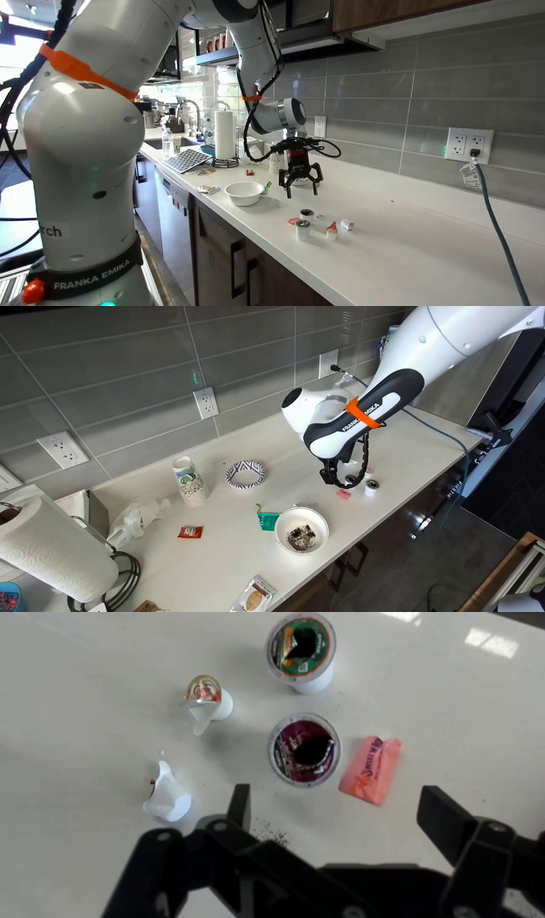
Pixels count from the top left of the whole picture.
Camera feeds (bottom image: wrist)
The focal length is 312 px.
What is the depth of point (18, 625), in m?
0.346
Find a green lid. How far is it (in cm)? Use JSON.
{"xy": [321, 662], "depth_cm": 20.3}
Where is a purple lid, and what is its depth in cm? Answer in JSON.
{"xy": [293, 736], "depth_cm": 20.4}
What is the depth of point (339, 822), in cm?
23.6
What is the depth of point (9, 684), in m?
0.342
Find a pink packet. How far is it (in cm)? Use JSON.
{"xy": [370, 771], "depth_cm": 22.5}
